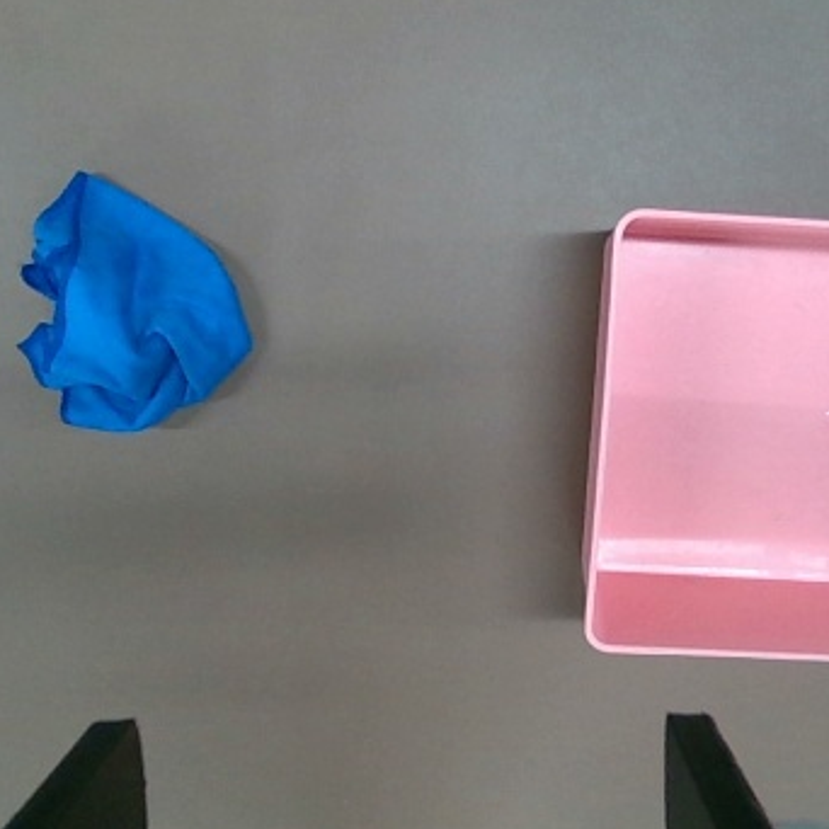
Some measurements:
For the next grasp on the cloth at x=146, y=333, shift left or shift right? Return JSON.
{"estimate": "left"}
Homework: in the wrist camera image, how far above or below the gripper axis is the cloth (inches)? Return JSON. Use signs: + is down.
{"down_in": -2.0}
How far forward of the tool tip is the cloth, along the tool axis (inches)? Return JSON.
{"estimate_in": 15.4}
